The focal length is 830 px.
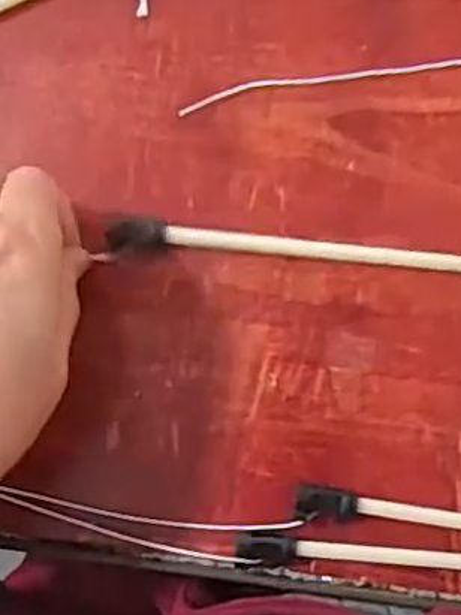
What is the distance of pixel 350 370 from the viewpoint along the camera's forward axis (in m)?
0.328

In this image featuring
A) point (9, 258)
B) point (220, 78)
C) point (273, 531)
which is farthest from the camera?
point (220, 78)

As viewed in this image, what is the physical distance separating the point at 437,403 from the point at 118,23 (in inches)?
7.83

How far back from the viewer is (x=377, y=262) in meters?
0.333

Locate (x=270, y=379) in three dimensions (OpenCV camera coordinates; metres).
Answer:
(0.016, 0.029, 0.329)

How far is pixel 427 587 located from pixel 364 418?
6.9cm

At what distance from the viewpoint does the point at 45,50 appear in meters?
0.350

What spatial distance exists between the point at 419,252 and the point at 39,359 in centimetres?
15.3

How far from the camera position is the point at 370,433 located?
32.6 cm

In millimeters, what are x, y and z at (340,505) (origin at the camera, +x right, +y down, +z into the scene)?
(42, 75, 311)

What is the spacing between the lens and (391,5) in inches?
13.66

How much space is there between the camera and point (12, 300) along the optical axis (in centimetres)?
26.4

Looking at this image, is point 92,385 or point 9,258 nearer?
point 9,258

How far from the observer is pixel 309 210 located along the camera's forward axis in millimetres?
339

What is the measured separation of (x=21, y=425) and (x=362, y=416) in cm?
13.3

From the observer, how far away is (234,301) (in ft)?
1.092

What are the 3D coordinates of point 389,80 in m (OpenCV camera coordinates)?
(0.062, -0.088, 0.343)

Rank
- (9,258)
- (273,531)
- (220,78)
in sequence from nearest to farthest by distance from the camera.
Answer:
(9,258), (273,531), (220,78)

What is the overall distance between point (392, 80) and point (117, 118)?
0.110m

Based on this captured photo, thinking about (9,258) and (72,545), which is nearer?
(9,258)

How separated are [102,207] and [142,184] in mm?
19

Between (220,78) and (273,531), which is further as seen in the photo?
(220,78)

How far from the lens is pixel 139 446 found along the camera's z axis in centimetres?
32.9
